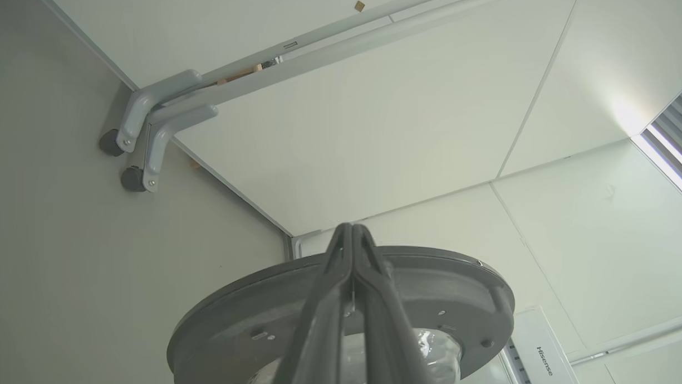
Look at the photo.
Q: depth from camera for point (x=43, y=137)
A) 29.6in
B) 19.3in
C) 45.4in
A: B
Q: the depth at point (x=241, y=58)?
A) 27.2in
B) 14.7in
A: A
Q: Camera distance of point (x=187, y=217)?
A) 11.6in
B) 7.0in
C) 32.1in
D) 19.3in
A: C
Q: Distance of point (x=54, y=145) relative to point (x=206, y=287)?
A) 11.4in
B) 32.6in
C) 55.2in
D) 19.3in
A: D
